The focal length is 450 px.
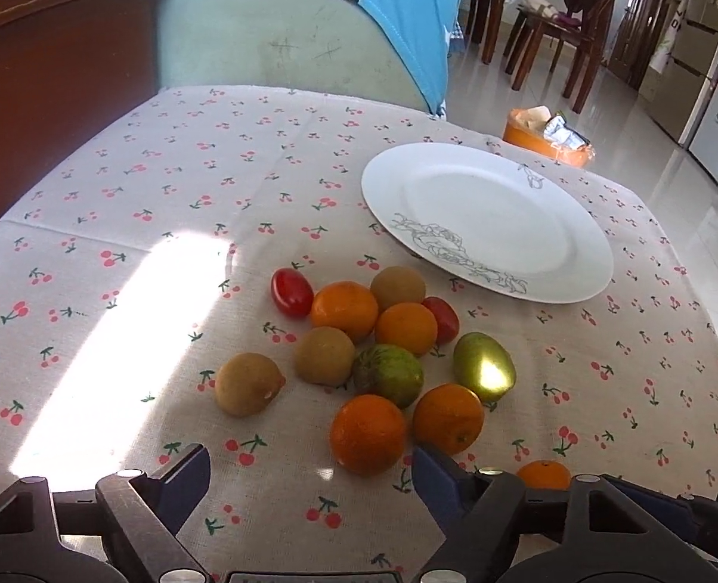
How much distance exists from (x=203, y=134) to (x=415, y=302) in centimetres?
26.3

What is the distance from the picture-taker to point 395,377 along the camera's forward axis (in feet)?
0.613

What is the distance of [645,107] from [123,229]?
3951 mm

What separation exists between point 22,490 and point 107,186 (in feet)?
0.913

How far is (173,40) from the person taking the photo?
0.427m

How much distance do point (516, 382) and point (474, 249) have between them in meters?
0.118

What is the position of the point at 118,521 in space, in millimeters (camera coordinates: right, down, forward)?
(-45, 43, 67)

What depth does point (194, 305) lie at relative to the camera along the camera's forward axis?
0.743 feet

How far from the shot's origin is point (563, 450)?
201 mm

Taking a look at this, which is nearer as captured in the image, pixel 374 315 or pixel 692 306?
pixel 374 315

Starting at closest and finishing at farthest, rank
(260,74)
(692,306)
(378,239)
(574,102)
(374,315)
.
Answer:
(374,315), (378,239), (692,306), (260,74), (574,102)

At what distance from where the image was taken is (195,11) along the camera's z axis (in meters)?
0.404

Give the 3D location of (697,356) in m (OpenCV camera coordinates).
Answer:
(0.273, 0.041, 0.278)

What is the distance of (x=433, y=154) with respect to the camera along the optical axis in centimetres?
38.8

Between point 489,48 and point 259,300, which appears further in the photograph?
point 489,48

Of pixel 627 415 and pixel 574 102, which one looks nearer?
pixel 627 415

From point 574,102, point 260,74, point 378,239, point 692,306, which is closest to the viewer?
point 378,239

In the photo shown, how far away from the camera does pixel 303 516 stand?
160mm

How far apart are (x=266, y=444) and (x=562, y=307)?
210 millimetres

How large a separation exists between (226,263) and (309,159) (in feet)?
0.493

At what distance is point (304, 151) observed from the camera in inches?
14.65

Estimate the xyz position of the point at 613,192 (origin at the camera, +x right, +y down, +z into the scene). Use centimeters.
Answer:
(29.8, -12.3, 45.3)

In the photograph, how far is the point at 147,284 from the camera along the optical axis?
23.1cm
